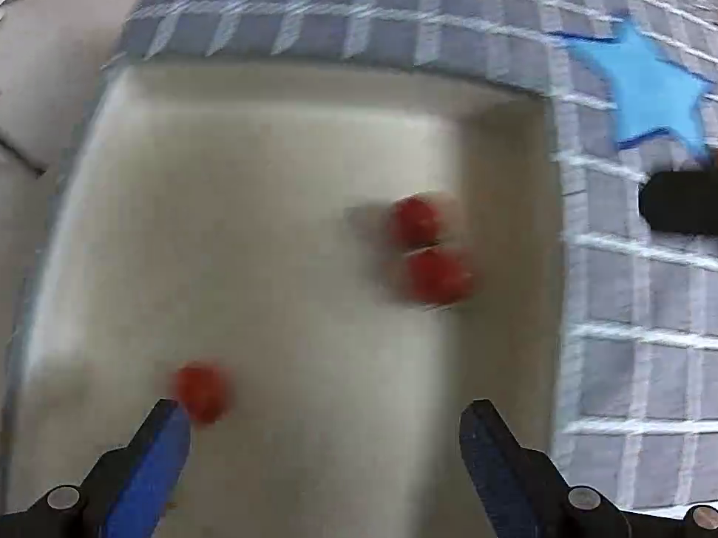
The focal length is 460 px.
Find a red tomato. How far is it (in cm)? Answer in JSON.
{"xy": [198, 386], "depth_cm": 16.1}
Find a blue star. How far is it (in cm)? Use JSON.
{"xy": [654, 93], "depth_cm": 20.7}
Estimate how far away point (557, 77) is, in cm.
21.3
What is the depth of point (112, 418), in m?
0.176
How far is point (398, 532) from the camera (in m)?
0.159
